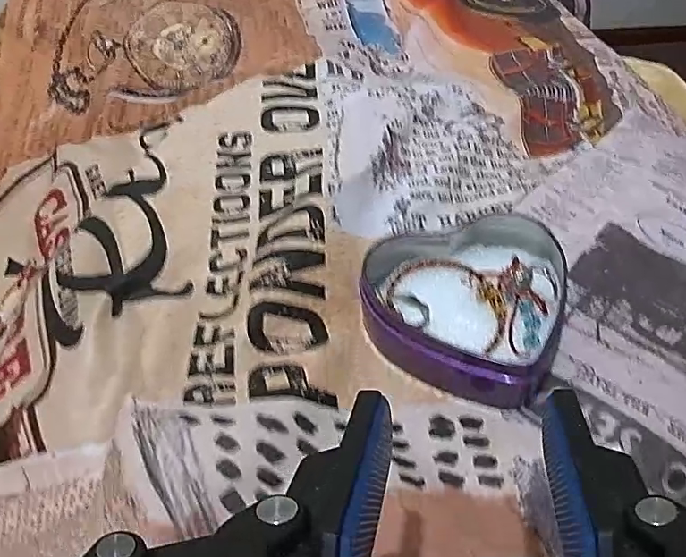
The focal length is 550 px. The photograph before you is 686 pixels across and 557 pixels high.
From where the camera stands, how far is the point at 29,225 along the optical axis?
432 millimetres

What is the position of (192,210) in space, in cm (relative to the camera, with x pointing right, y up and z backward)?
(-9.1, 3.9, -31.9)

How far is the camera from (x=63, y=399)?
239 mm

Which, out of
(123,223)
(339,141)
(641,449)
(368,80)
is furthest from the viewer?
(368,80)

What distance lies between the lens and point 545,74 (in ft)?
1.576

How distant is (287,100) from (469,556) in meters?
0.318

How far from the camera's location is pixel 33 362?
0.851ft

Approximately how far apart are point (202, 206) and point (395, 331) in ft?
0.495

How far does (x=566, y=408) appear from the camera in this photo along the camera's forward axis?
102mm

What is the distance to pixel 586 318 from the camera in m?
0.261

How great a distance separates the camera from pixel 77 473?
0.217 meters

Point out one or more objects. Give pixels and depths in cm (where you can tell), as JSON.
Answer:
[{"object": "heart-shaped tin", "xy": [464, 308], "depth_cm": 25.2}, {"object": "bracelet", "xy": [509, 292]}]

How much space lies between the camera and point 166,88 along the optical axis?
506mm

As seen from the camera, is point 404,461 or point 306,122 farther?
point 306,122

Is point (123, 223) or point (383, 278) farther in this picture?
point (123, 223)

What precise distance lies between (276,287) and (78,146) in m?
0.309

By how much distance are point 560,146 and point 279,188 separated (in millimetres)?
210

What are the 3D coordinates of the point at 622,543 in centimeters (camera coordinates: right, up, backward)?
(3.9, -4.0, -6.6)
